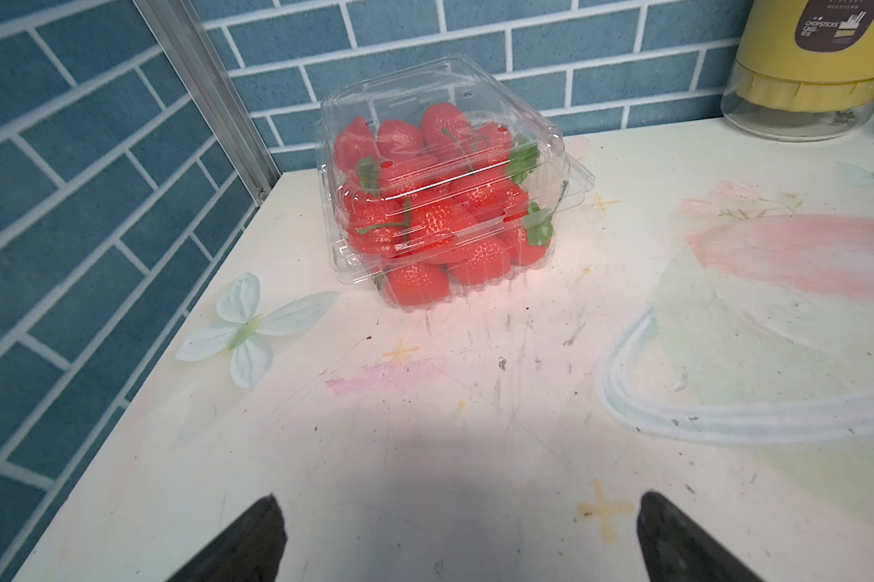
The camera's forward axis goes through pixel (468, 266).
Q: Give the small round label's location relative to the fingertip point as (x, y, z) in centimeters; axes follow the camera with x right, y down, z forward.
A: (25.5, -23.0, 14.7)
